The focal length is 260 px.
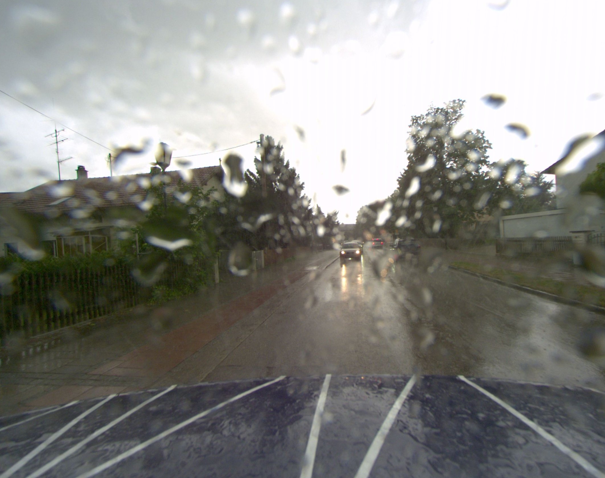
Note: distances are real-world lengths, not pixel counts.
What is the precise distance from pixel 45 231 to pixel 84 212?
3.56 meters

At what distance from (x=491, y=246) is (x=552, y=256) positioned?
12585 mm

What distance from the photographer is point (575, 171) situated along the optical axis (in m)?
20.3

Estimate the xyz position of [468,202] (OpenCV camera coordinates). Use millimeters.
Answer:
(19879, -4376, 28778)

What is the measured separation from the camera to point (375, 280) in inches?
400

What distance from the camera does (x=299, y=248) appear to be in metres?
24.5

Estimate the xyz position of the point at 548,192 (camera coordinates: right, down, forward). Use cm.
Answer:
(5291, -1008, 5021)

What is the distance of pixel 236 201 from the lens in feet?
47.9

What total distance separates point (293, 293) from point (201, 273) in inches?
128

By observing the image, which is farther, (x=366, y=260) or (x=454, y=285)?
(x=366, y=260)

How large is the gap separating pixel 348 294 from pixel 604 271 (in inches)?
353

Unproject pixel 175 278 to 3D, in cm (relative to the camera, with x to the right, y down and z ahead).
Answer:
(-359, 116, 789)

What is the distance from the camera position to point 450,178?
1095 inches

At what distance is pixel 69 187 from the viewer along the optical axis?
2103 centimetres

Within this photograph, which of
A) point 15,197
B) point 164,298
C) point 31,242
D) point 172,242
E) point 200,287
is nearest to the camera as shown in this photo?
point 164,298

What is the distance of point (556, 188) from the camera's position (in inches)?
850

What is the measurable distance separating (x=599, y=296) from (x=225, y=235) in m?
14.4

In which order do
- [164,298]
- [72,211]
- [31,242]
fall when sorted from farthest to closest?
1. [31,242]
2. [72,211]
3. [164,298]

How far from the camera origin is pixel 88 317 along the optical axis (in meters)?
6.36

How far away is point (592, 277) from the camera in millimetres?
8429

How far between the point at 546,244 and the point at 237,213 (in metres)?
14.9

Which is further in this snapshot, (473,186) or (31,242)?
(473,186)

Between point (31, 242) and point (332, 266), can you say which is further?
point (31, 242)
